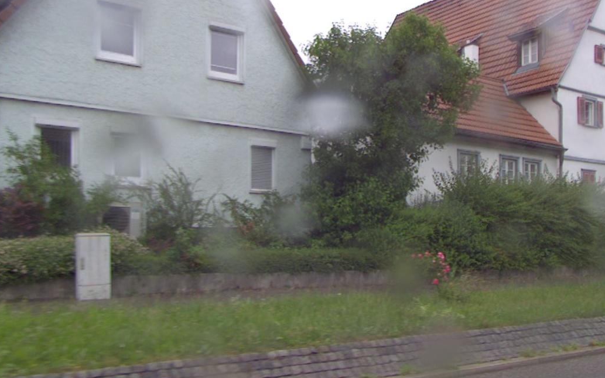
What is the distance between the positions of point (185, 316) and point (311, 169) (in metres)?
7.31

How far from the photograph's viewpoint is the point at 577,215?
15.2 m

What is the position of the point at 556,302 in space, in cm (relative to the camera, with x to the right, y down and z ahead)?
(353, 153, 794)

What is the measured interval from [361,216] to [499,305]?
4.92m

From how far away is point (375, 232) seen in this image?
12.1 meters

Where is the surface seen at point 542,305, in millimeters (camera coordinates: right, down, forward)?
(3336, 1564, 7933)

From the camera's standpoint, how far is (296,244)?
1168 centimetres

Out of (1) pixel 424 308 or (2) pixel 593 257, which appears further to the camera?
(2) pixel 593 257

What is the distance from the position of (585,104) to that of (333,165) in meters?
13.0

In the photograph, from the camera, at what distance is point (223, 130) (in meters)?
12.8

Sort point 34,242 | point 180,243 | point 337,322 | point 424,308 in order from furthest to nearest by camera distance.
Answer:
point 180,243 → point 34,242 → point 424,308 → point 337,322

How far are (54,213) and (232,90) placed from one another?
5024 mm

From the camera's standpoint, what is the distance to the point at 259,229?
11659mm

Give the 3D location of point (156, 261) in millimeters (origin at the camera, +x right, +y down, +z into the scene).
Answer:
(-2422, 1165, 9560)

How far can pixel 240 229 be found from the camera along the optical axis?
38.2 feet

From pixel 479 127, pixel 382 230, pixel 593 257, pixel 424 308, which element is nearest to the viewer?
pixel 424 308

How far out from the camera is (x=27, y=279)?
28.0 ft

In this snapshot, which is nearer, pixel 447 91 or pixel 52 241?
pixel 52 241

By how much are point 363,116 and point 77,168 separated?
6.07m

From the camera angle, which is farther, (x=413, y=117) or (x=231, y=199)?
(x=413, y=117)

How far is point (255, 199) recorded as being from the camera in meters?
13.2

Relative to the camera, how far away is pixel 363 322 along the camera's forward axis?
251 inches

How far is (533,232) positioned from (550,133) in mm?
6887
